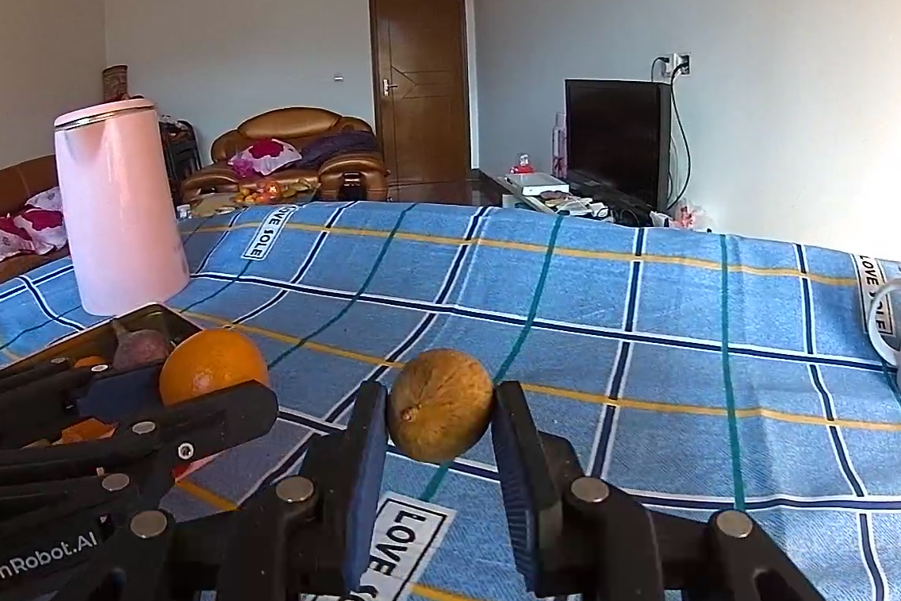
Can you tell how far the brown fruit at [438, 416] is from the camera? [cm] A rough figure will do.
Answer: Approximately 11 centimeters.
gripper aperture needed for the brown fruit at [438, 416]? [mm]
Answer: Approximately 25 millimeters.
